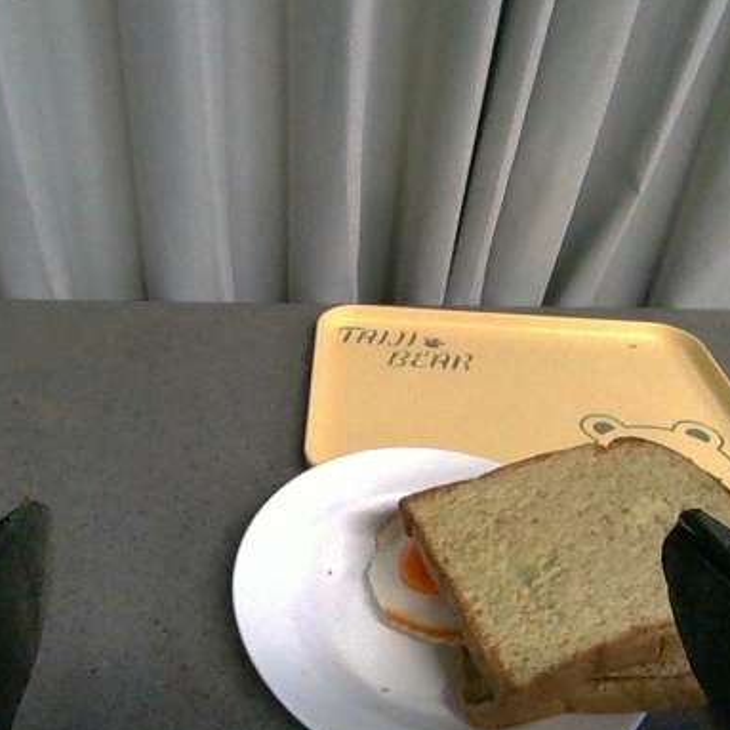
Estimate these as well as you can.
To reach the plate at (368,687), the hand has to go right.
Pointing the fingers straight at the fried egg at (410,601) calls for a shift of 5.3 cm to the right and 21.5 cm down.
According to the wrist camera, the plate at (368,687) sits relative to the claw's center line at 23.4 cm down.
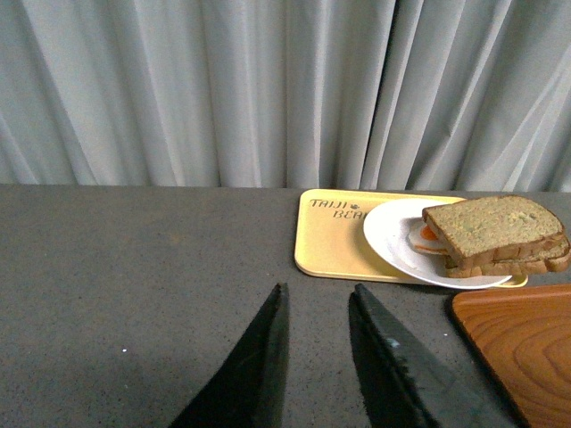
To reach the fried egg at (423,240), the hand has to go right.
